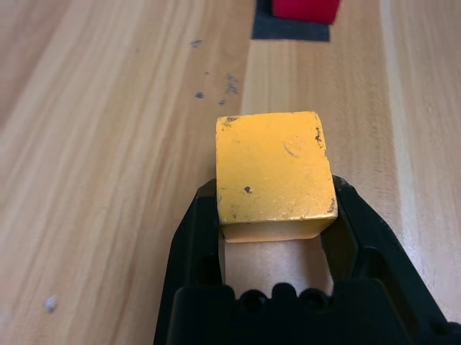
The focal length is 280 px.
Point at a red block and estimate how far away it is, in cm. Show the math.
Pixel: (320, 11)
Edge pixels: (273, 12), (336, 12)
Size in pixels = 336 - 273 = 63 px
Physical size ~ 4.1 cm
Distance from the camera = focal length * physical size / size in pixels = 280 * 4.1 / 63 = 18.2 cm
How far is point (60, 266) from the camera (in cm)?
13.5
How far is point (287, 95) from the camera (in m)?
0.167
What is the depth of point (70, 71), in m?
0.188
